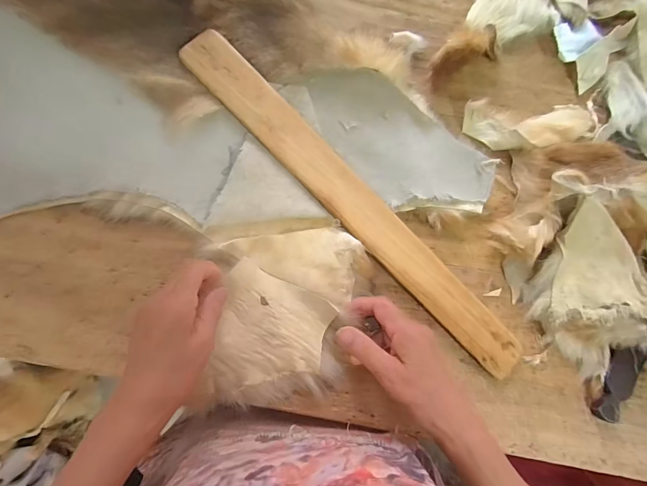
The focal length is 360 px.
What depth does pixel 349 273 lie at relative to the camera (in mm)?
377

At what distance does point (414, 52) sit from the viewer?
0.438 metres

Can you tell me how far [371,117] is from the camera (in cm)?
41.3

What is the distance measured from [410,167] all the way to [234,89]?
21.1cm

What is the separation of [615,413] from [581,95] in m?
0.395

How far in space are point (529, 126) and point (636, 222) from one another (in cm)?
15.8

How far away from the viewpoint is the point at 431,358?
0.306 metres

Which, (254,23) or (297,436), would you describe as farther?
(254,23)

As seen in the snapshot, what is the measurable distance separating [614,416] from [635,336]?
95 mm

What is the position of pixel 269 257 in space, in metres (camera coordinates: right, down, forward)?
(-0.057, 0.016, 0.378)

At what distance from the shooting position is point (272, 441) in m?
0.308

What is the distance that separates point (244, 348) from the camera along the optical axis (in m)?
0.348

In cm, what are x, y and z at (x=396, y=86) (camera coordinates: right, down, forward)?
(8.4, -18.1, 41.2)

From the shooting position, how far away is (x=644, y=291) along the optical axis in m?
0.404

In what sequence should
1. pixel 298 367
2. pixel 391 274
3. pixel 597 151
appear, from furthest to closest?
pixel 597 151
pixel 391 274
pixel 298 367

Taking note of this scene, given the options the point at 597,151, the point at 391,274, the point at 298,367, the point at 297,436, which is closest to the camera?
the point at 297,436

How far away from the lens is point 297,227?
0.383 meters

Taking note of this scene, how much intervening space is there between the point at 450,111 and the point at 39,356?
1.702 ft

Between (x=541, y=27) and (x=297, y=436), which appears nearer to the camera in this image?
(x=297, y=436)

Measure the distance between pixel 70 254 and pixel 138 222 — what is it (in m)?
0.072

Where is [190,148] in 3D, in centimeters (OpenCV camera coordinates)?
(-14.1, -10.0, 37.8)

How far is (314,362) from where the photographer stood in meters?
0.362
